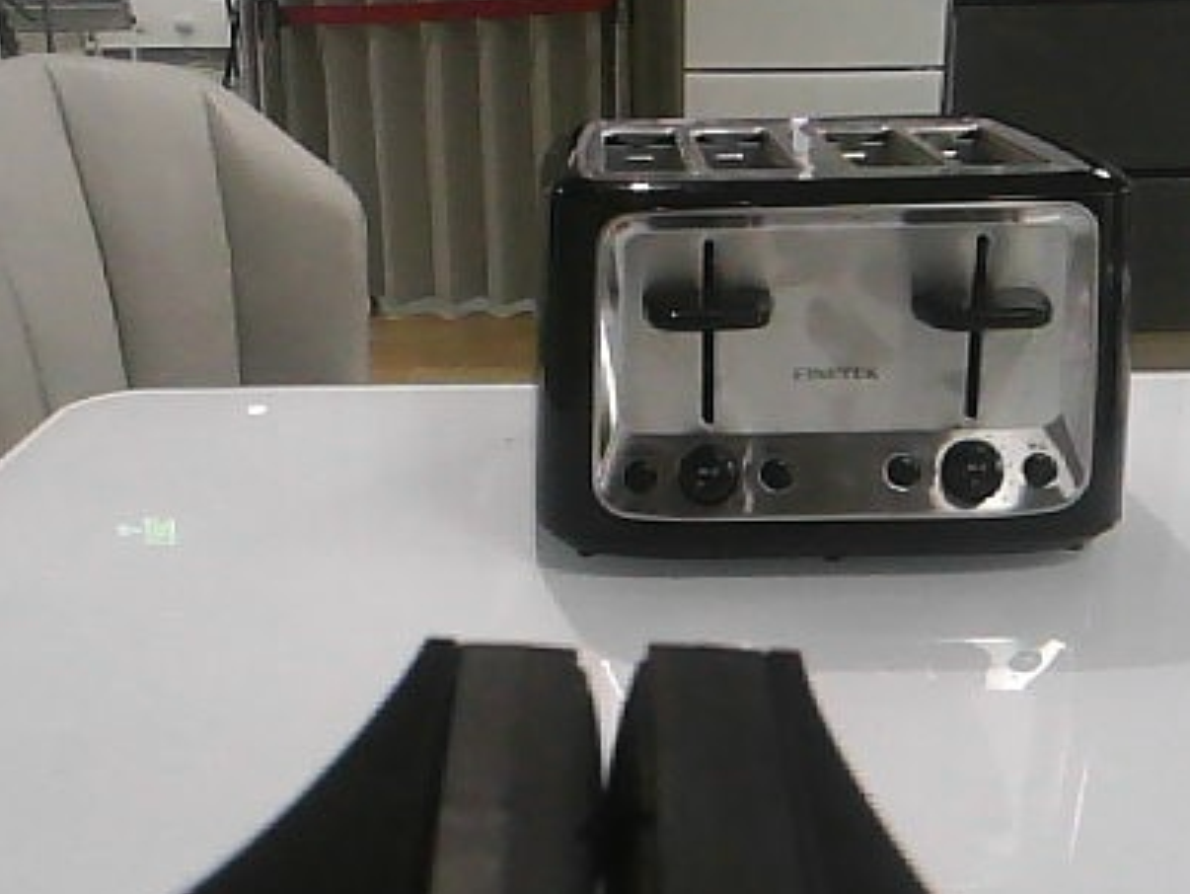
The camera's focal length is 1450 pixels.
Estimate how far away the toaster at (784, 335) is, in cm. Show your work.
True size ≈ 25.5 cm
Opposite edges: (540, 335), (1126, 335)
Size in pixels = 1126 − 540 = 586 px
Depth = focal length × true size / size in pixels = 1450 × 25.5 / 586 = 63.1 cm
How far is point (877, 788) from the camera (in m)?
0.485
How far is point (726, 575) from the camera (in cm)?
65.2
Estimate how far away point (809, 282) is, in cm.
61.6
